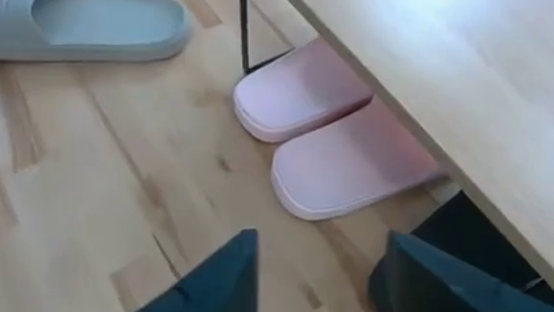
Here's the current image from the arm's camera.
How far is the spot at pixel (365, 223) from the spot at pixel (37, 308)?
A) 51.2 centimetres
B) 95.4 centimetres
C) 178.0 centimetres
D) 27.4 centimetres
D
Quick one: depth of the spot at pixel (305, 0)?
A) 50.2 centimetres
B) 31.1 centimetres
B
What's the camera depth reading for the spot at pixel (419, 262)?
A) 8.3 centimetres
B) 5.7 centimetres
A
